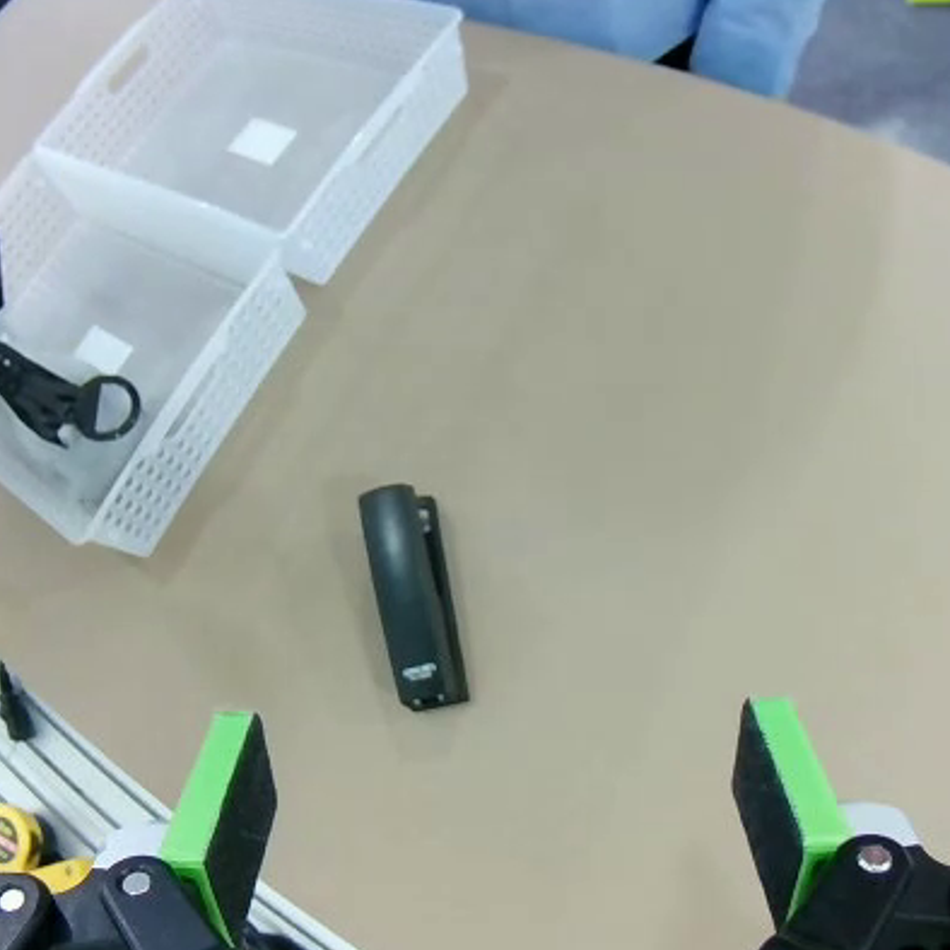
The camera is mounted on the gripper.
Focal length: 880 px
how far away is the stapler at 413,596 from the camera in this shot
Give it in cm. That's 43.9 centimetres.
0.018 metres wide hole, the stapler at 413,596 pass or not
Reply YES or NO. NO
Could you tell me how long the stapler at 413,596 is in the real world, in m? 0.115 metres end to end.
